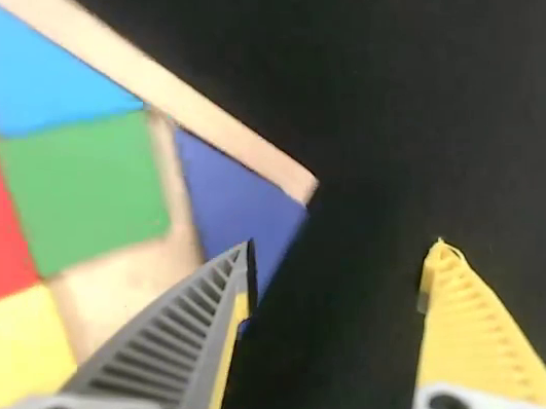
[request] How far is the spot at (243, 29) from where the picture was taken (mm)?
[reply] 141 mm
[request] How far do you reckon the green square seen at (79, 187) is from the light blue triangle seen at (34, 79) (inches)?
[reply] 1.1 in
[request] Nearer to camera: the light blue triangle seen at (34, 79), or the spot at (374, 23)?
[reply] the light blue triangle seen at (34, 79)
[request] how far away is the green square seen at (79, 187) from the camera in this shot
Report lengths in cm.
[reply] 12.3 cm
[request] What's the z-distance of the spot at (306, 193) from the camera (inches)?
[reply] 6.5 in
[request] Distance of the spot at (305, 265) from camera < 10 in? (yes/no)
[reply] yes
